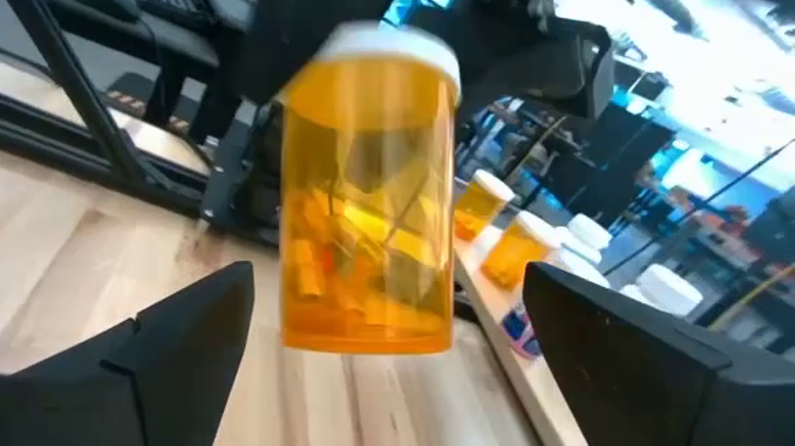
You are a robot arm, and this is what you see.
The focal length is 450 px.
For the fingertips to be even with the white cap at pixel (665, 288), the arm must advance 235 millimeters.
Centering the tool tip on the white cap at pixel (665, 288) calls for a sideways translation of 259 millimeters to the right.
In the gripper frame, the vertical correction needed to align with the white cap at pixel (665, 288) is 150 millimeters down.
